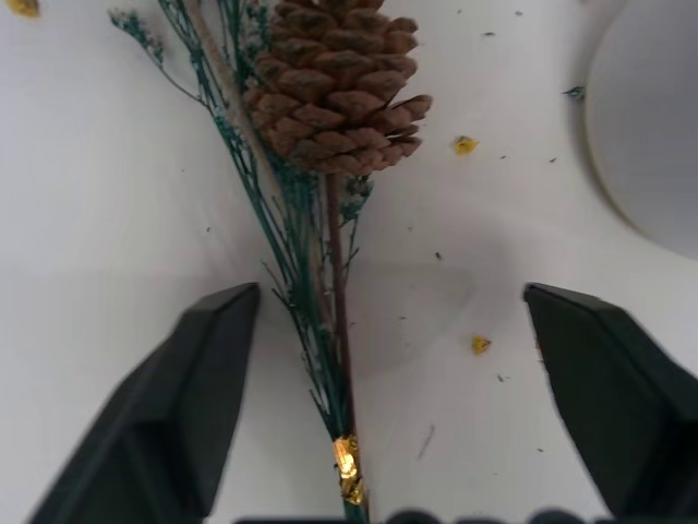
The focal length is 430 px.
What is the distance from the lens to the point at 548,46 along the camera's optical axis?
11.8 centimetres

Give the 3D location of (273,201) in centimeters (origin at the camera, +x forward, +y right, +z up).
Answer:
(10.7, -1.9, 1.5)

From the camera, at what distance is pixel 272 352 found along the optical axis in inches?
4.30

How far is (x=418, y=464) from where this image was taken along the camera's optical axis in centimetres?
11.2

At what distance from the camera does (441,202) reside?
0.374ft

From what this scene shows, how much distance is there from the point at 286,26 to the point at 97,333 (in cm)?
8.4

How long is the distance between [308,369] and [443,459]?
1.70 inches

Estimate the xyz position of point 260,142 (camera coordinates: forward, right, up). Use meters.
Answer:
(0.099, -0.021, 0.028)

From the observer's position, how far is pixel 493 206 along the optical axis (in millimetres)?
116

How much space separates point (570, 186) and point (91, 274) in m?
0.128

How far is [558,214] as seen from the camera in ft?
0.388

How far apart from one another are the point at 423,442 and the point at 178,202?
0.088 m

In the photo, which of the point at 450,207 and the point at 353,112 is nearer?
the point at 353,112

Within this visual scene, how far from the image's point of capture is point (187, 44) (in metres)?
0.103

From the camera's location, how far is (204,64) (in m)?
0.102

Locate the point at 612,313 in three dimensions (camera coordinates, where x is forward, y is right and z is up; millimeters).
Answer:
(78, 48, -9)

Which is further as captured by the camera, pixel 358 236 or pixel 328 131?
pixel 358 236

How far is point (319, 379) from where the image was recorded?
0.111m

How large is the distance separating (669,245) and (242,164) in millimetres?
118

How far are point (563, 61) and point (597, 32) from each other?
0.048ft
